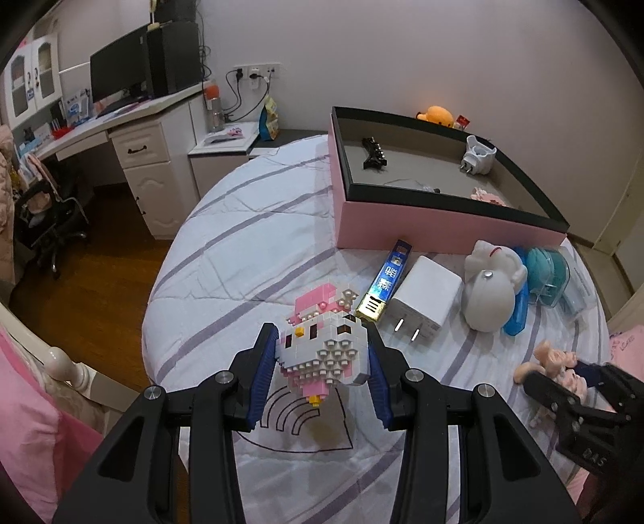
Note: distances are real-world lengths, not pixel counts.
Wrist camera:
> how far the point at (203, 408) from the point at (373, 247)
17.2 cm.
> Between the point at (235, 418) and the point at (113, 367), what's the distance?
111.1 cm.
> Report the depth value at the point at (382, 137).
33.6 cm.
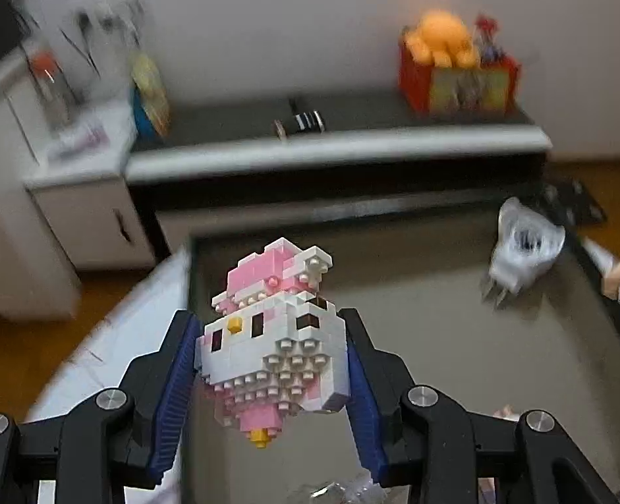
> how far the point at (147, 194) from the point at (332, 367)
101.0 cm.
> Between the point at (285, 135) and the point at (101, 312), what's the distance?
77.5 cm.
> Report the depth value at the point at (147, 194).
99.3 cm.
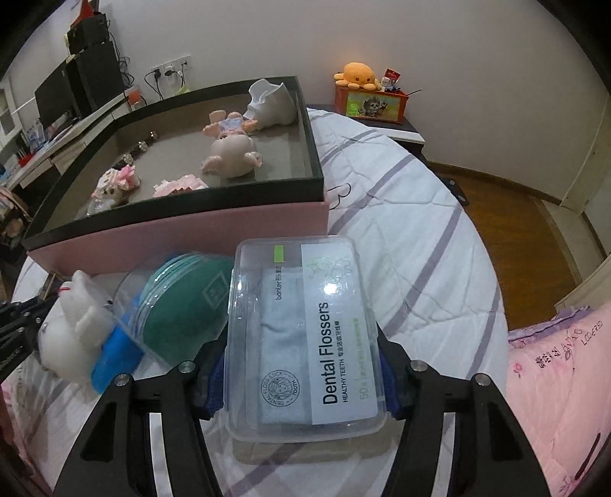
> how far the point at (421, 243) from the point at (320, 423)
12.9 cm.
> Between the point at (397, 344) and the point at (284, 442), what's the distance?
5.7 cm.
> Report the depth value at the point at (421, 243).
14.6 cm.
